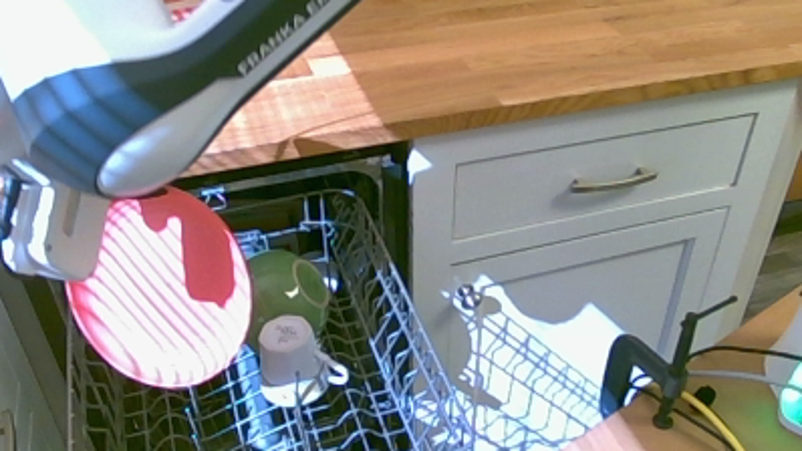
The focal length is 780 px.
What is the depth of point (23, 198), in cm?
53.3
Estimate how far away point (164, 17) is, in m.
0.420
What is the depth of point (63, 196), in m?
0.557
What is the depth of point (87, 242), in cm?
58.8
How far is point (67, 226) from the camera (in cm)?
56.4
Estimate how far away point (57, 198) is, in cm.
54.6
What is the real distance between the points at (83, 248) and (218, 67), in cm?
26.4
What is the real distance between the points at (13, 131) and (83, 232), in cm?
12.3
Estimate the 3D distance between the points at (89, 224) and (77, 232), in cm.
1.5
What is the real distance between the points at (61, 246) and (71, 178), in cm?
18.3
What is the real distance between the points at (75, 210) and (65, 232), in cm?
1.8
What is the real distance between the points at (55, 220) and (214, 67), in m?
0.234
